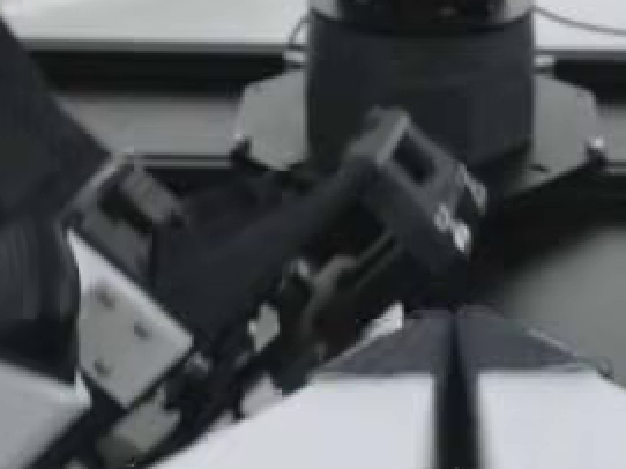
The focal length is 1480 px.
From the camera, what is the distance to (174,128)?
0.86m

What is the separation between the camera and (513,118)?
765mm

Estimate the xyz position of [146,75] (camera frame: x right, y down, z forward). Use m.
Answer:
(-0.101, -0.098, 0.923)

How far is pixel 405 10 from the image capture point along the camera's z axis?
734mm

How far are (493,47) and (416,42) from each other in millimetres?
40

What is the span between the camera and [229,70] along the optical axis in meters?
0.92

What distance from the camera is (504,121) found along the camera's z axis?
2.496 feet

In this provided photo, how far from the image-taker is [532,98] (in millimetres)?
782

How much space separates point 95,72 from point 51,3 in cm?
12.2

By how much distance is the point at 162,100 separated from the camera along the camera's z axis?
891mm

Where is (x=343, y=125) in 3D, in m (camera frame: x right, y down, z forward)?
(0.016, -0.056, 0.763)

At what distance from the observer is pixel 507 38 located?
2.433ft

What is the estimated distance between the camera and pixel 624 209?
0.76m

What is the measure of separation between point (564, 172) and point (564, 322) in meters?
0.11

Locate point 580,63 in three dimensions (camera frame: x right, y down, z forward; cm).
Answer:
(16.4, -10.5, 89.7)
